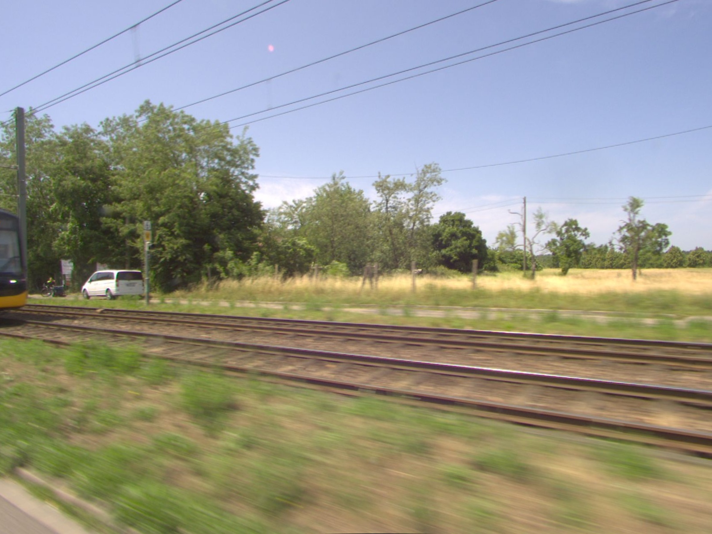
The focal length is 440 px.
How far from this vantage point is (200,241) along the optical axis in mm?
33909

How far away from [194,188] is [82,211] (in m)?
12.2

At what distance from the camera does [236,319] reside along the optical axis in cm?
1389

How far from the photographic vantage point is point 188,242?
29.1 meters

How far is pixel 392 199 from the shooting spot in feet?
180

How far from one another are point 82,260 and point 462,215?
5177cm

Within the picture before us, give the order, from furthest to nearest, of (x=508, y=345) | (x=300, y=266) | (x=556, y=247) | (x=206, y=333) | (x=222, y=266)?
(x=556, y=247) > (x=300, y=266) > (x=222, y=266) > (x=206, y=333) > (x=508, y=345)

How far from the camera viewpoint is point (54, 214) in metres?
37.9

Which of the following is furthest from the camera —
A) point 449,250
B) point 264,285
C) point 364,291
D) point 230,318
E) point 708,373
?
point 449,250

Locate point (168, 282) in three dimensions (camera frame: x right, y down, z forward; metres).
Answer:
(-13.13, 1.06, 31.42)

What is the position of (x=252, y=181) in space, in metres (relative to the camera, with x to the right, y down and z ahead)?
(-7.37, -5.87, 31.73)

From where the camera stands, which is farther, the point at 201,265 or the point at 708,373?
the point at 201,265

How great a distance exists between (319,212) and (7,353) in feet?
110

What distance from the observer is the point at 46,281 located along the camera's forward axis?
4295 centimetres

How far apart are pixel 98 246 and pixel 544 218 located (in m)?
36.3

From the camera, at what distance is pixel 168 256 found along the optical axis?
29292 mm

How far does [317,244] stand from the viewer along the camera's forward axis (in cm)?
4132

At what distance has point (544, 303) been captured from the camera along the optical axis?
54.1 feet

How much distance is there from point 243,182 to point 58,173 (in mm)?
15258

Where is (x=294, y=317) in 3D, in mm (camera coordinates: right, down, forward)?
(-1913, 1528, 13749)

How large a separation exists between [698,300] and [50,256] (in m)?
48.2

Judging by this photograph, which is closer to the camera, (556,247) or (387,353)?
(387,353)

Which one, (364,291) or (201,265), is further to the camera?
(201,265)
